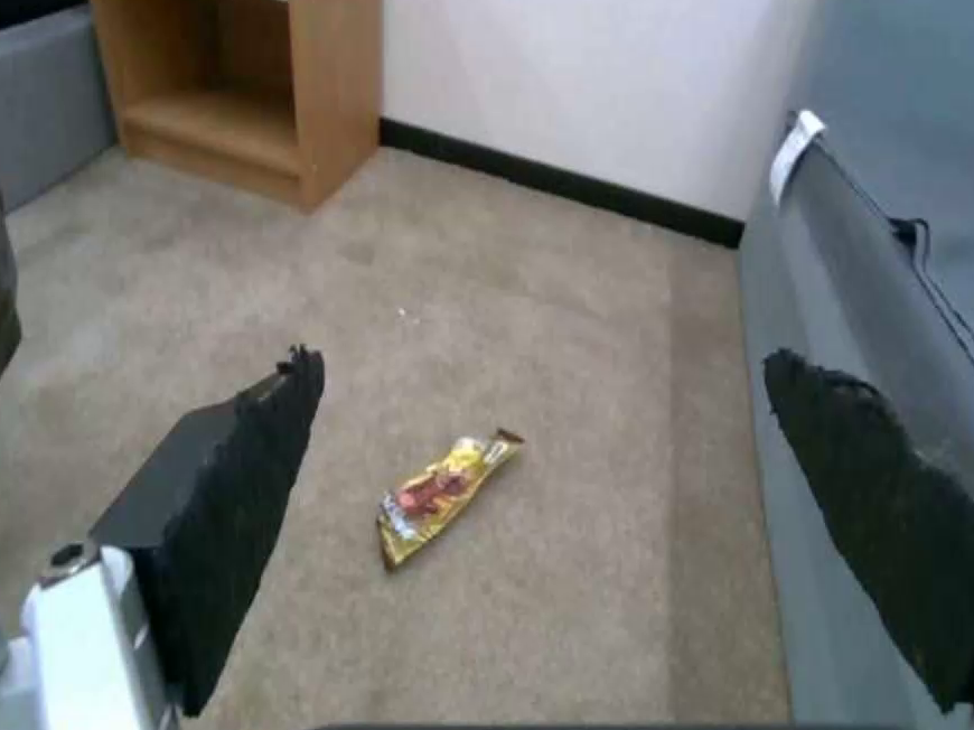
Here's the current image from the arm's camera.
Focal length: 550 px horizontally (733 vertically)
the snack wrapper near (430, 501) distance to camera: 24.5 in.
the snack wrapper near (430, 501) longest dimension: 7.6 in.
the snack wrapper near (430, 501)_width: 2.4 in.
